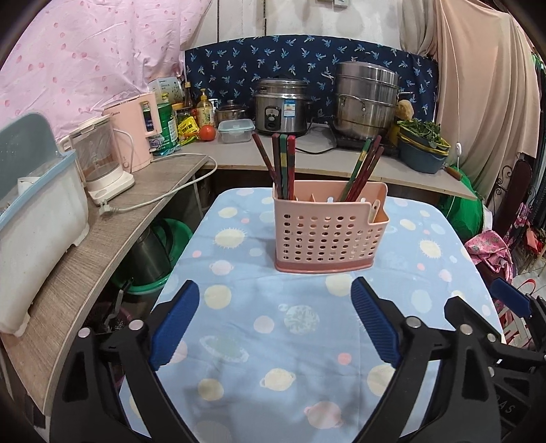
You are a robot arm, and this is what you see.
The distance between the lens and pixel (228, 97) is 105.7cm.
In the real scene, pixel (441, 315) and pixel (422, 187) are separated by 48.5cm, point to point.
A straight line from pixel (306, 194) to pixel (228, 97) would be 103.8cm long.
The segment joining pixel (211, 354) and pixel (269, 339) has a length of 8.5cm.
The camera sees pixel (422, 187) at a depth of 58.2cm.
As for pixel (306, 194) and pixel (211, 354), the farther away is pixel (306, 194).
The distance between the lens and pixel (441, 315) is 25.0cm.
The z-distance from the camera to pixel (269, 339) is 26.2cm.
